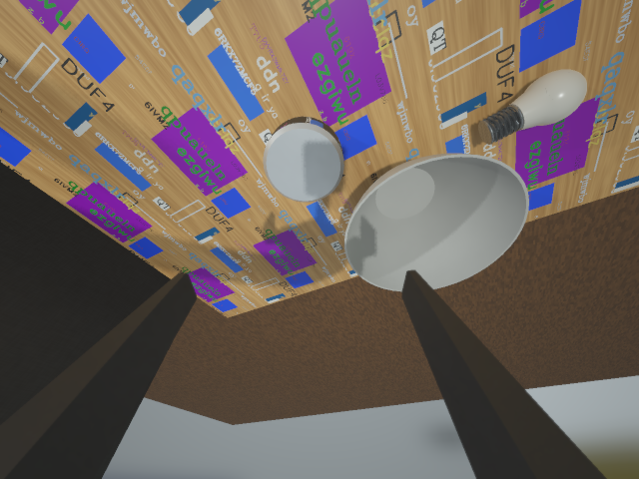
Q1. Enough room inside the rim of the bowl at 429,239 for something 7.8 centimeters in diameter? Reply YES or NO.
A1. YES.

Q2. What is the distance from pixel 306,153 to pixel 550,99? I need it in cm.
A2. 21.3

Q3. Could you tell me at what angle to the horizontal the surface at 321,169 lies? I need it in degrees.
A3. 0

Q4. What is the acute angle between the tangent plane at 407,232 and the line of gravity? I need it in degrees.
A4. 32

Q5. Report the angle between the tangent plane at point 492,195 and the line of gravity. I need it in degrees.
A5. 26

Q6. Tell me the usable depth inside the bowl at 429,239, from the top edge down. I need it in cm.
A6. 8.8

